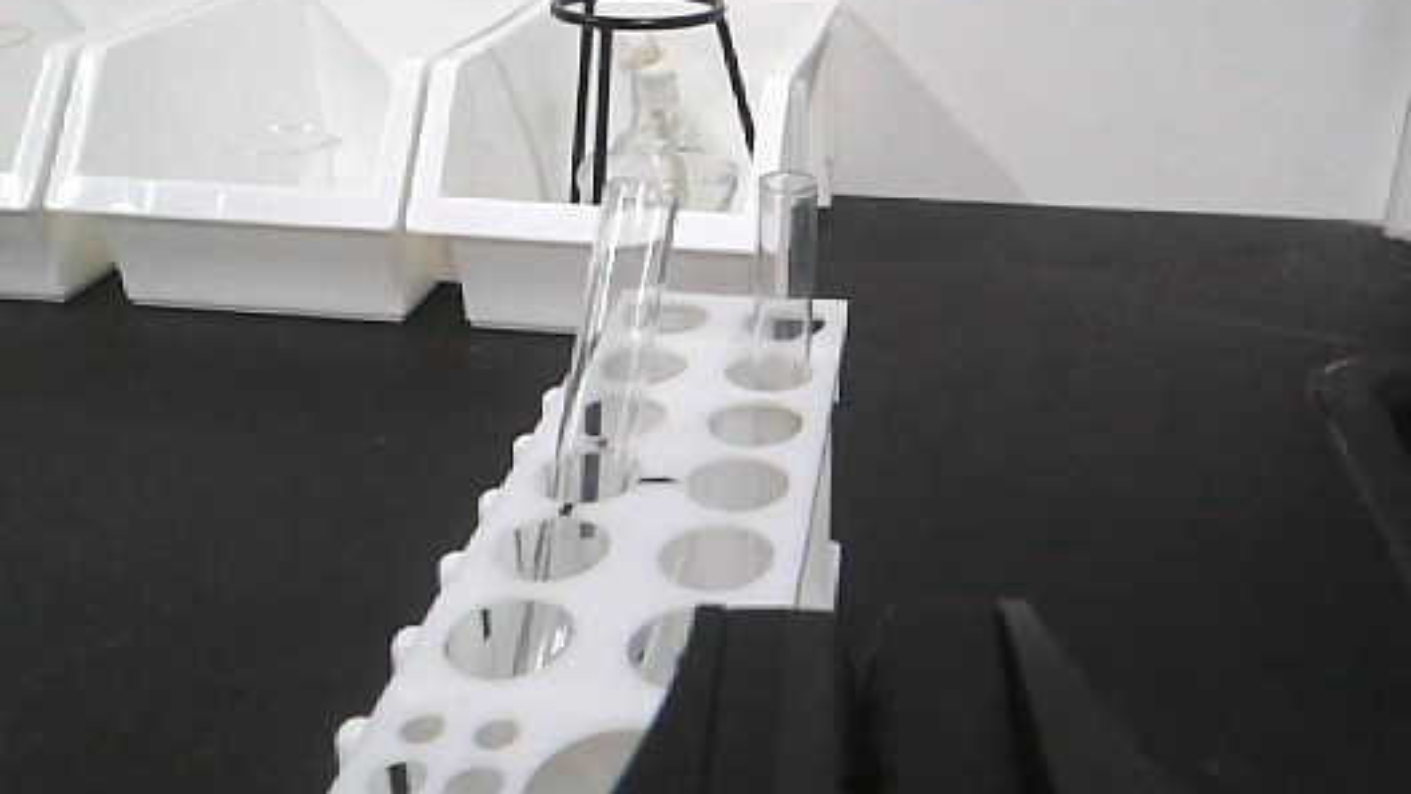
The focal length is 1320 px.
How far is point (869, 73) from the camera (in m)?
0.74
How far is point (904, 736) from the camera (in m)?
0.10
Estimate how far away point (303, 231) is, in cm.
56.5
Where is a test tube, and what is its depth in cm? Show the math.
Pixel: (787, 241)
Endpoints: (777, 390), (792, 171)
Apparent size = sqrt((792 - 777)^2 + (390 - 171)^2) = 220 px
True size: about 5.7 cm
Depth = focal length * true size / apparent size = 1320 * 5.7 / 220 = 34.2 cm
